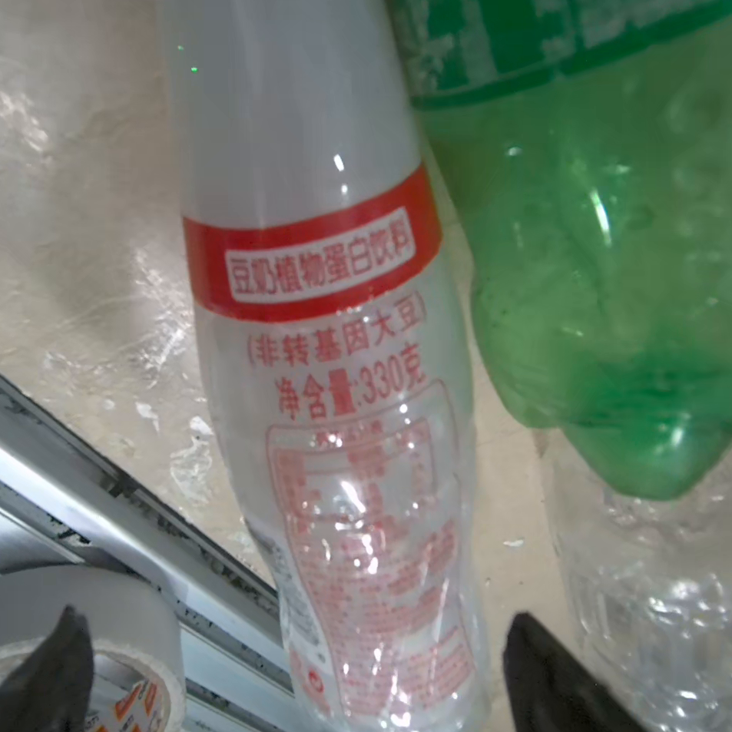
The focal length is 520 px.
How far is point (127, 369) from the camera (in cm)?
13.3
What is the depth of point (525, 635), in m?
0.087
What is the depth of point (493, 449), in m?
0.173
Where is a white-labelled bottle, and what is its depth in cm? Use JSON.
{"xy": [329, 324], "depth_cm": 7.9}
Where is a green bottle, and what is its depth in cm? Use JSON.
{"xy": [651, 52], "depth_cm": 5.6}
